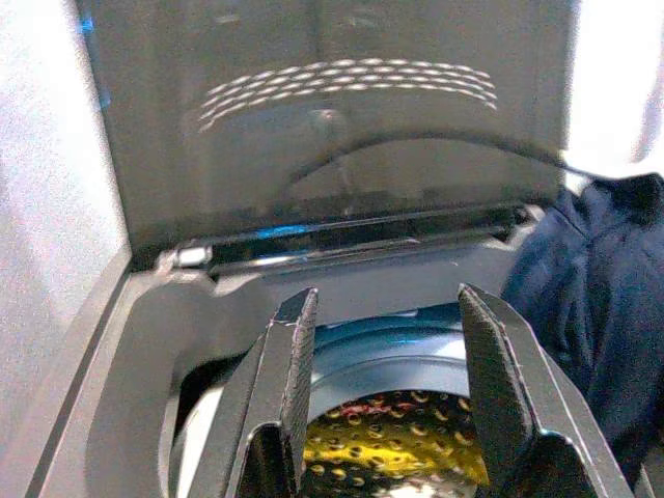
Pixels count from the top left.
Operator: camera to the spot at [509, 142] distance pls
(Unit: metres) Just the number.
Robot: 0.421
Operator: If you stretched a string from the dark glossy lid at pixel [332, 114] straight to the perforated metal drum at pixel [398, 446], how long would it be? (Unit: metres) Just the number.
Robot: 0.497
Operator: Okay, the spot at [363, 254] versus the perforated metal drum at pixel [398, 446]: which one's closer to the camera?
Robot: spot at [363, 254]
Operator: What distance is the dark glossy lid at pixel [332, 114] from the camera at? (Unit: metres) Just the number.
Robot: 0.377
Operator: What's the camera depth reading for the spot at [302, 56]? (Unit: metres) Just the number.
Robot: 0.351
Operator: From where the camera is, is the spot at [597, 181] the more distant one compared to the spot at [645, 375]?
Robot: yes
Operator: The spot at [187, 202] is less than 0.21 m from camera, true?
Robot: no
